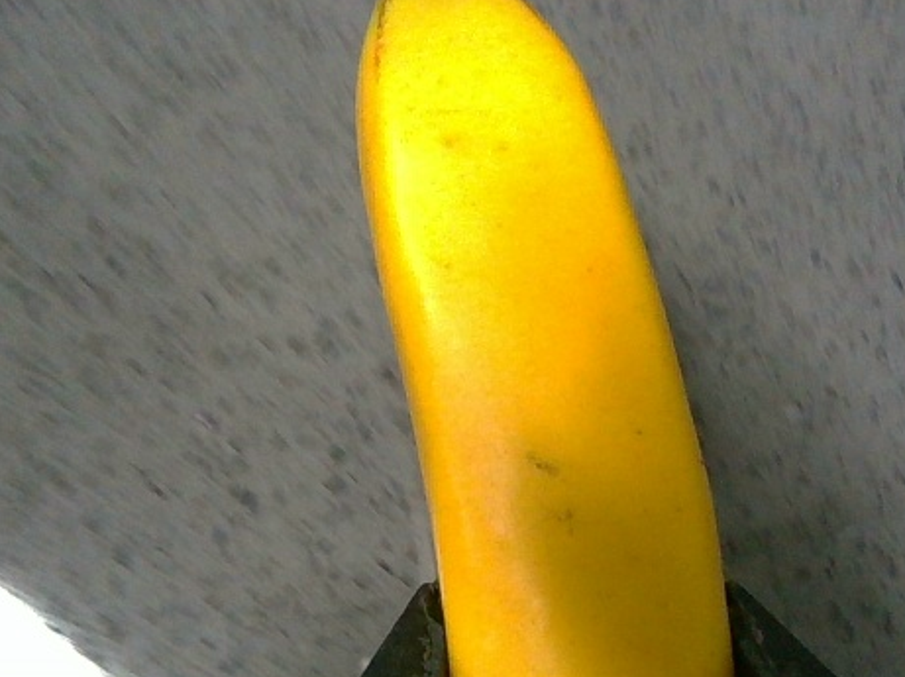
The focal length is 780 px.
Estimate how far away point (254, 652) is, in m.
0.13
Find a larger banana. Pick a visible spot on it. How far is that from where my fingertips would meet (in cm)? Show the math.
Where the fingertips would meet: at (549, 603), depth: about 10.0 cm
Larger banana: at (568, 491), depth: about 7.8 cm
Ahead = object depth - fingertip depth = 7.8 - 10.0 = -2.2 cm
Right of the fingertips: about 0.0 cm
Down from the fingertips: about -1.6 cm
Total distance = sqrt(ahead^2 + right^2 + down^2) = sqrt((-2.2)^2 + 0.0^2 + (-1.6)^2) = 2.7 cm
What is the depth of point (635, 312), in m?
0.09
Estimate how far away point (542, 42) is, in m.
0.10
